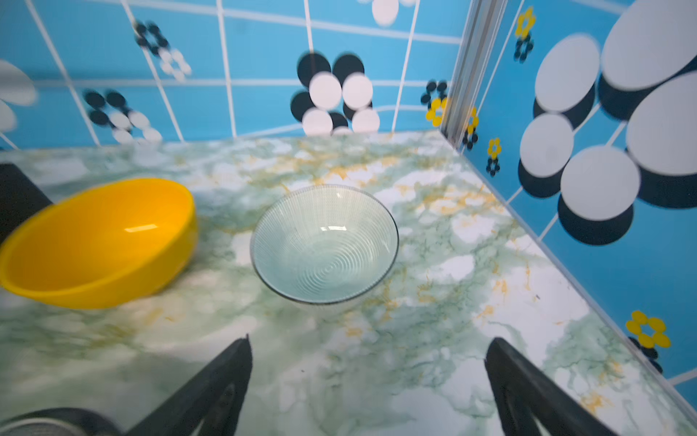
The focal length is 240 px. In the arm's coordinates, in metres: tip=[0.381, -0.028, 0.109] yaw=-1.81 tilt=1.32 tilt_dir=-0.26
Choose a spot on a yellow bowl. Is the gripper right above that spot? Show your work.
Yellow bowl: at (102, 241)
Going straight down, the gripper lands at: (353, 414)
Gap right in the image ≈ -0.223 m
Gap up in the image ≈ 0.103 m
Image right, in the arm's axes = (cos(yaw), sin(yaw)) = (cos(-1.81), sin(-1.81)) = (-0.237, -0.972)
Image up, in the arm's axes = (-sin(yaw), cos(yaw)) = (0.972, -0.237)
Move = gap right · image right + gap up · image up = -0.223 · (-0.237, -0.972) + 0.103 · (0.972, -0.237) = (0.153, 0.192) m
New position = tip + move = (0.381, -0.028) + (0.153, 0.192) = (0.534, 0.164) m
Length of the move = √(0.153² + 0.192²) = 0.246 m
Lined up (within 0.02 m)? 0.246 ≥ 0.02, so no
